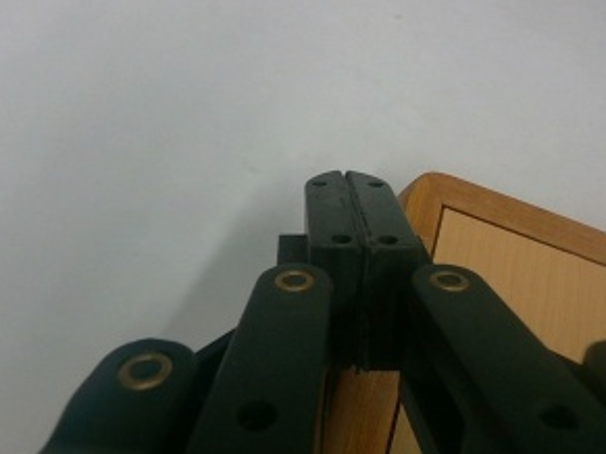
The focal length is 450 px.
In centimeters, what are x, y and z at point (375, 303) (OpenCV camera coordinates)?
(1.3, 1.4, 8.1)

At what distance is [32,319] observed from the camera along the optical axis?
102 millimetres

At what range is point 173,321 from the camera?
0.107m

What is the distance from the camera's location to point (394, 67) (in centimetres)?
14.2

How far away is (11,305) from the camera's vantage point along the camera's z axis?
4.02 inches

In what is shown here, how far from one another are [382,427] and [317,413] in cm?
4.4

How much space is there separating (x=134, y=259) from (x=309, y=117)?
0.062 m

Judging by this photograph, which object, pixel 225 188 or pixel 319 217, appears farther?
pixel 225 188

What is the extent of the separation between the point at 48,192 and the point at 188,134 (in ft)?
0.122

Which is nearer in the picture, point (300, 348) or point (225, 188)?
point (300, 348)

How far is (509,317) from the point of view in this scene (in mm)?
65

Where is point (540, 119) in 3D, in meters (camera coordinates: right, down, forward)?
(0.078, -0.035, 0.145)

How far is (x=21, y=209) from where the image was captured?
10.9 centimetres

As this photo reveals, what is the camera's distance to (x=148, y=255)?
0.111 meters

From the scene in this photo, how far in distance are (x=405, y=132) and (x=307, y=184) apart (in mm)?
39

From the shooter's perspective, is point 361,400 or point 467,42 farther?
point 467,42

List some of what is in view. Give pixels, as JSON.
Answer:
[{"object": "wooden board", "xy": [540, 284]}]

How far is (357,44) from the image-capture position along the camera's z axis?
14.2cm
